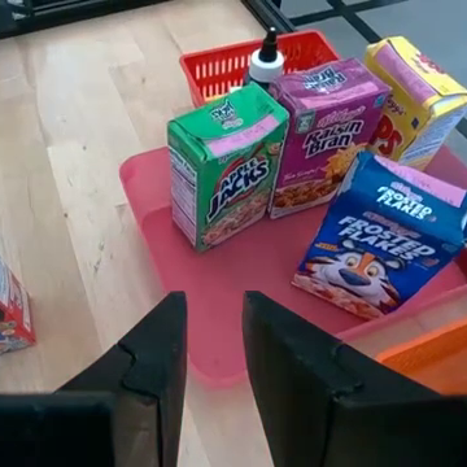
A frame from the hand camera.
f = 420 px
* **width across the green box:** 88 mm.
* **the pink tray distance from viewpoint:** 353 mm.
